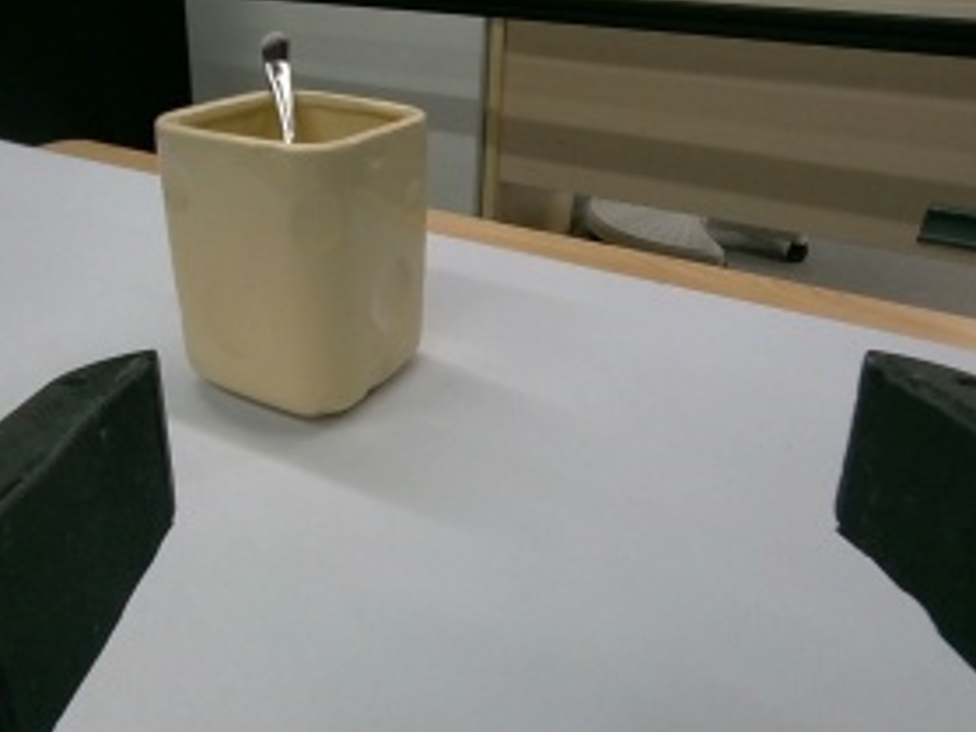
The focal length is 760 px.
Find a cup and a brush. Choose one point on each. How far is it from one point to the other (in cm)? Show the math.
Cup: pixel (295, 218), depth ~ 25.0 cm
Brush: pixel (274, 47), depth ~ 31.6 cm
Difference across the image ~ 8.4 cm
Depth difference = 31.6 - 25.0 = 6.6 cm
Total distance = sqrt(difference across the image**2 + depth difference**2) = sqrt(8.4**2 + 6.6**2) = 10.7 cm
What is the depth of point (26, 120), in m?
1.328
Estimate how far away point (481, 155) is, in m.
1.559
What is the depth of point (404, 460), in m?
0.278
